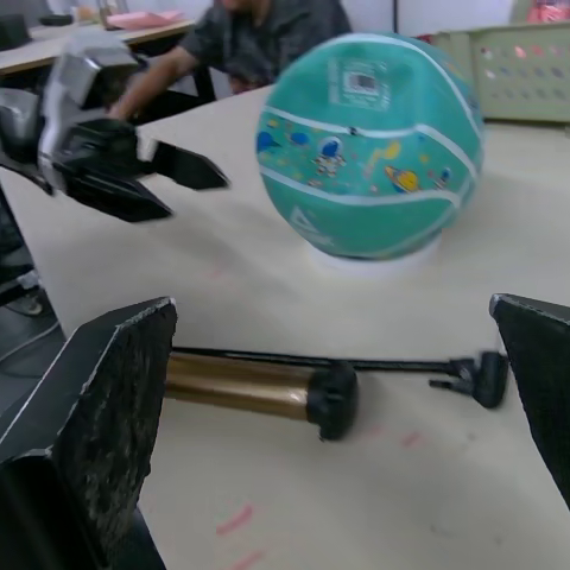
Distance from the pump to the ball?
The straight-line distance between the ball and the pump is 17.4 cm.
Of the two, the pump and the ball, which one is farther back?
Of the pump and the ball, the one farther from the camera is the ball.
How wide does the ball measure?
Side to side, the width of the ball is about 15.5 cm.
